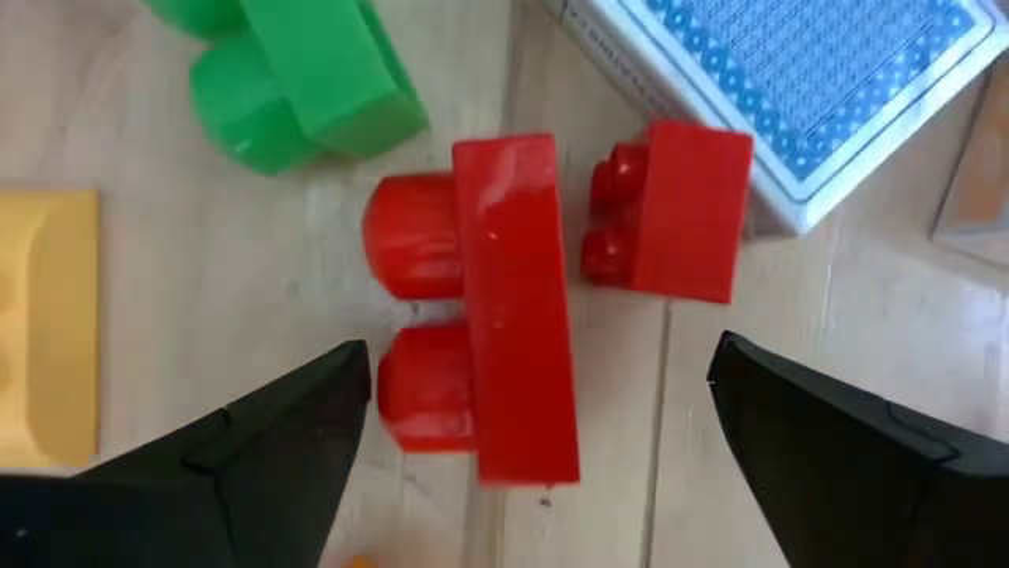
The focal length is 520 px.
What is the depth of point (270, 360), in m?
0.121
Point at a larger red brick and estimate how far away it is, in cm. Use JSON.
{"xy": [480, 328], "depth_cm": 9.2}
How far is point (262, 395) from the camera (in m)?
0.079
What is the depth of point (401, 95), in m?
0.096
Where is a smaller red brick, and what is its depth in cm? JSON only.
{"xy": [670, 212], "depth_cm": 9.3}
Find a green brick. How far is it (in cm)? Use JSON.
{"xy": [300, 79], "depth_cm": 9.0}
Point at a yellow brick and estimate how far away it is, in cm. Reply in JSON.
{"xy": [44, 322], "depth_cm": 10.4}
